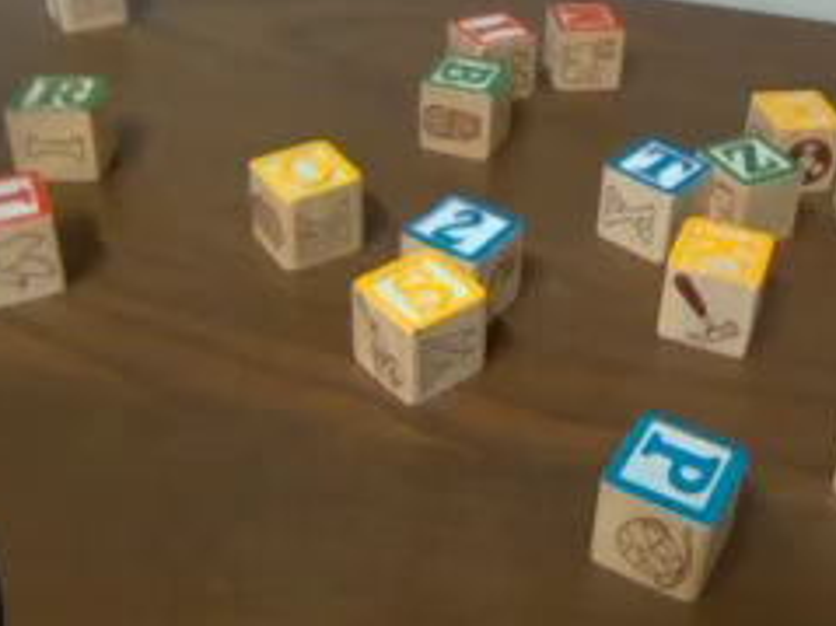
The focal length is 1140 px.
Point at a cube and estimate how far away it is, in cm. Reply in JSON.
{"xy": [666, 501], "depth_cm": 27.9}
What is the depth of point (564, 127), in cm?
49.2
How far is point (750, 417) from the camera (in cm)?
35.1
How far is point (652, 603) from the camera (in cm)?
29.1
